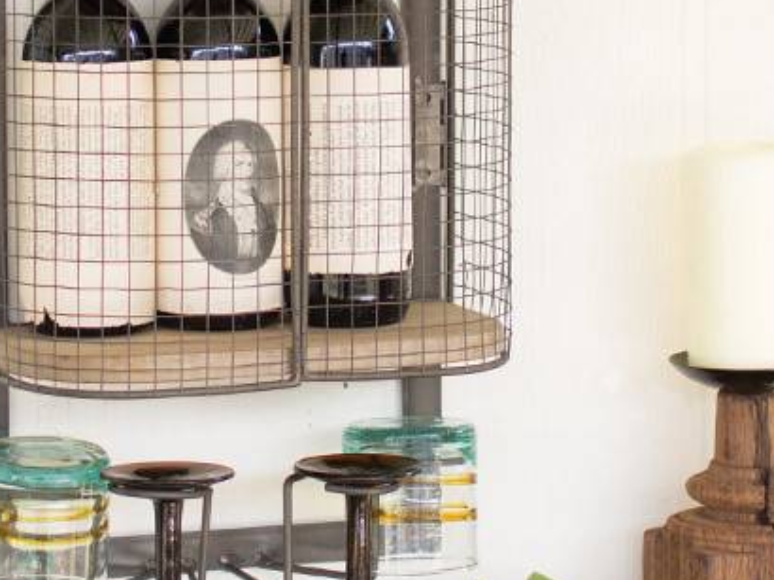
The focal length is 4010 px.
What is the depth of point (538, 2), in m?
2.74
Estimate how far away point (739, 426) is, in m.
2.69
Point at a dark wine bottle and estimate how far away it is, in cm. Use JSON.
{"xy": [353, 121], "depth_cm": 254.4}
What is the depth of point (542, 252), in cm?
274.3
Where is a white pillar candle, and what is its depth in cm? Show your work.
Pixel: (748, 255)
Opposite edges: (744, 144), (748, 365)
Size in the image = √((748 - 744)² + (365 - 144)²) = 221 px
True size ≈ 14.7 cm
Distance from the camera = focal length · true size / size in the image = 4010 · 14.7 / 221 = 266.7 cm
